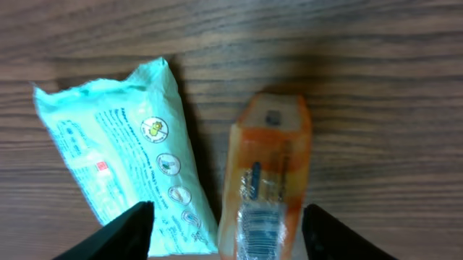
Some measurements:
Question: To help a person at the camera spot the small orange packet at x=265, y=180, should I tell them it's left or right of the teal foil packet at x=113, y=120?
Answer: Right.

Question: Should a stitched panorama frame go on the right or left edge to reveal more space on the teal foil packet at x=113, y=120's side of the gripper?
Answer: Left.

